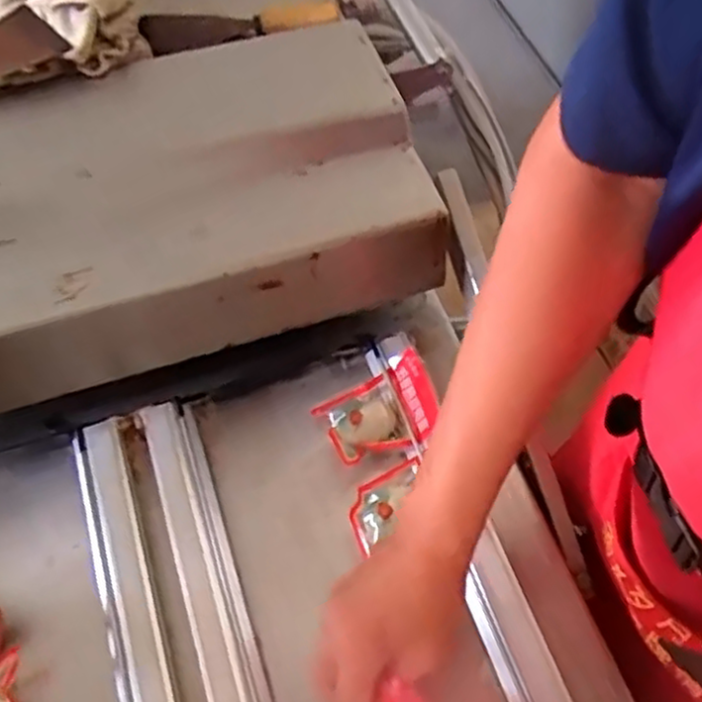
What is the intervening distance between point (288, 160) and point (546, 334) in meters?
0.346

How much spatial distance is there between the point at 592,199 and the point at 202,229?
364 mm

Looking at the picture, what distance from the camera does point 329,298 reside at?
2.230ft

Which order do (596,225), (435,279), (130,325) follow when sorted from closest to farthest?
(596,225) → (130,325) → (435,279)

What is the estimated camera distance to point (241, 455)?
0.696 metres

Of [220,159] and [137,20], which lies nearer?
[220,159]

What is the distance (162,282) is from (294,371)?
0.177 metres

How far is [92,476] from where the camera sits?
0.657m

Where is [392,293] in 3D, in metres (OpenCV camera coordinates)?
(0.043, -0.052, 0.698)

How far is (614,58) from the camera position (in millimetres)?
333

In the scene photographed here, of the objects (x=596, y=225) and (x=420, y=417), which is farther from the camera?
(x=420, y=417)

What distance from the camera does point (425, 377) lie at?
0.670 m

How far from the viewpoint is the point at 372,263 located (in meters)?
0.665

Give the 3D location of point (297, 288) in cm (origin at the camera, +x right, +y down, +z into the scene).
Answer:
(-4.5, -5.2, 66.0)

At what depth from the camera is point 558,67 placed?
2.403 metres

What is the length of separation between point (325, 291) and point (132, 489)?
257 millimetres

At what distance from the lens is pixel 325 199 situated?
2.213 ft

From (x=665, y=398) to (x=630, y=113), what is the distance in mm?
139

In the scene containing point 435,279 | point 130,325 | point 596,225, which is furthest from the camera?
point 435,279

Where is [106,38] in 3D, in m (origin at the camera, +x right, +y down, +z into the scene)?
(-0.216, -0.276, 0.720)

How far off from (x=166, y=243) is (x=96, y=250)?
0.057m

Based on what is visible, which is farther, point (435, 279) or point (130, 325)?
point (435, 279)

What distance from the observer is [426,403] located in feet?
2.164
